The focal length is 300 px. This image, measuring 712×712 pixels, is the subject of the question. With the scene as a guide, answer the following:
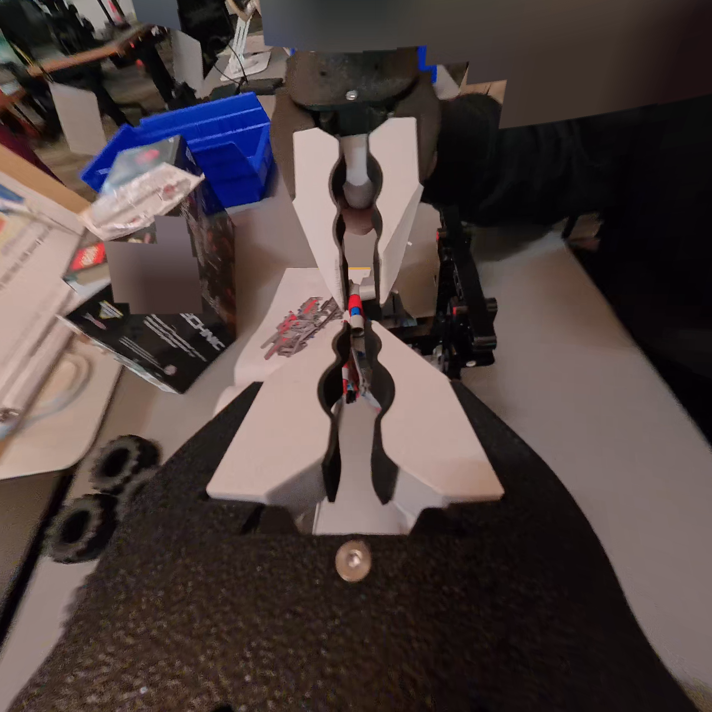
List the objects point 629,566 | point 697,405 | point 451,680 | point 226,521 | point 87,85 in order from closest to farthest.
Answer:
1. point 451,680
2. point 226,521
3. point 629,566
4. point 697,405
5. point 87,85

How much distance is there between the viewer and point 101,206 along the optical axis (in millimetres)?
326

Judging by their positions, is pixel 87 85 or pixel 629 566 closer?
pixel 629 566

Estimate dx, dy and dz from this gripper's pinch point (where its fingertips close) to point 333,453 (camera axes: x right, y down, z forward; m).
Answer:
(-0.006, 0.039, -0.077)

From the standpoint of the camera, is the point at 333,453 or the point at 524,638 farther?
the point at 333,453

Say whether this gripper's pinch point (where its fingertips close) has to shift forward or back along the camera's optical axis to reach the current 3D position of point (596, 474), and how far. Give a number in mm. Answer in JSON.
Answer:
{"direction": "forward", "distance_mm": 81}

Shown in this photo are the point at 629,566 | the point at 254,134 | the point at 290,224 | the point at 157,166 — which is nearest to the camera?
the point at 629,566

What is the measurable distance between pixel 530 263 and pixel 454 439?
363 millimetres

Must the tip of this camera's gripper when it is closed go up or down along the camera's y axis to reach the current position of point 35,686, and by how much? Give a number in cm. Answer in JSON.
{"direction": "down", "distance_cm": 5.7}

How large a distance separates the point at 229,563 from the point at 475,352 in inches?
4.23

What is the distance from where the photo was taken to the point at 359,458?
275 mm

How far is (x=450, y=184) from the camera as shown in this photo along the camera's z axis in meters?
0.30

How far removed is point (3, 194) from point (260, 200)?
0.33m

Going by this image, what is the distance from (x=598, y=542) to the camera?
2.22 inches

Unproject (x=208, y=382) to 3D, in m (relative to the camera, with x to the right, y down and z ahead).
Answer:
(-0.174, 0.031, 0.353)

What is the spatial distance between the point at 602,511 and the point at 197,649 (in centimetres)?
28.2

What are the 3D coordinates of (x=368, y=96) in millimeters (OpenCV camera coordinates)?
(7, -139, 160)

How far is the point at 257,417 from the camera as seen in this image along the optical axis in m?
0.08

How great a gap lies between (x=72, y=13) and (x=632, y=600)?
12.956 feet

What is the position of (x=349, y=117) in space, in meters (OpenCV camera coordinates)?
(-0.004, -0.135, 0.169)

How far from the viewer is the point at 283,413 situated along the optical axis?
0.08m

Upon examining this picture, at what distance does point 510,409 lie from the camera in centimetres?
27.3

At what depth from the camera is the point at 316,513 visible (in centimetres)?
25.6

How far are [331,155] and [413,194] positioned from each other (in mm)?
50

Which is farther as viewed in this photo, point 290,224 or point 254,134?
point 254,134

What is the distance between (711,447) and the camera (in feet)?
0.80

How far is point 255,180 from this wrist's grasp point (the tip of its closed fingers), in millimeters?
496
